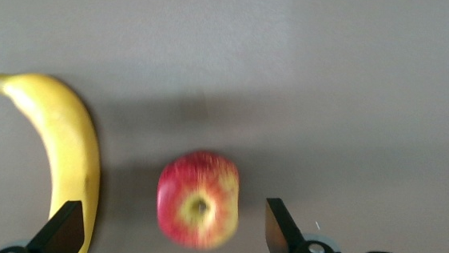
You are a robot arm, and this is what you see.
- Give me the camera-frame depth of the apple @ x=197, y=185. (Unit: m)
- Approx. 0.241 m
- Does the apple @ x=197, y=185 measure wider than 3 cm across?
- Yes
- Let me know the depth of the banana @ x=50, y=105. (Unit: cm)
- Approx. 26.4 cm
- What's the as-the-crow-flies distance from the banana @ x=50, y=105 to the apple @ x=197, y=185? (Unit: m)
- Approx. 0.142 m
